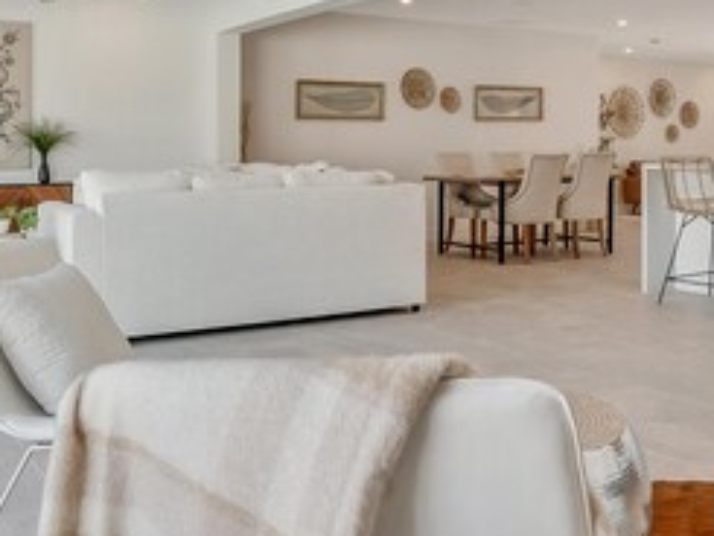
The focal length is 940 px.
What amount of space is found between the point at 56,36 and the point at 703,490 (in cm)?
728

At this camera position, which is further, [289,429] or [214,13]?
[214,13]

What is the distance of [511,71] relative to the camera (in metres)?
11.1

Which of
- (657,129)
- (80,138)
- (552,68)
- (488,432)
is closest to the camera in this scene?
(488,432)

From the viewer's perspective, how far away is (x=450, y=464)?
116cm

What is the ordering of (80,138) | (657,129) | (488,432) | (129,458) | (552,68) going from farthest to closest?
(657,129) → (552,68) → (80,138) → (129,458) → (488,432)

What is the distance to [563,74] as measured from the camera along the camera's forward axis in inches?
452

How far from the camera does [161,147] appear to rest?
9.09 m

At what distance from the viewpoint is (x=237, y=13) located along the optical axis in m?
8.32

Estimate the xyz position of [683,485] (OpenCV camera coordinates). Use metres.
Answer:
(1.01, 0.66, 2.92)

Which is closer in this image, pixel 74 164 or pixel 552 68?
pixel 74 164

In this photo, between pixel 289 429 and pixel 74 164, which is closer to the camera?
pixel 289 429

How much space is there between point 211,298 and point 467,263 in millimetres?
3657

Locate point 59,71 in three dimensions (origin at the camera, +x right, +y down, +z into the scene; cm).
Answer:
(-268, -180, 852)

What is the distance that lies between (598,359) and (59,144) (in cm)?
573

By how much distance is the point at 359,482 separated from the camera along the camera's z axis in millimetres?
1133

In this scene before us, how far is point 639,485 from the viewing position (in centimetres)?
206

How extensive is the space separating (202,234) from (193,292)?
0.32 meters

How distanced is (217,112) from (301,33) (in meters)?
1.44

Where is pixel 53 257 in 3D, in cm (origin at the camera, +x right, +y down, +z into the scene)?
(-87, -4, 281)

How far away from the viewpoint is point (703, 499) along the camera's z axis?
2802 mm

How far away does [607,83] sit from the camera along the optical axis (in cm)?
1347

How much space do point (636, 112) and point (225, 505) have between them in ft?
44.0
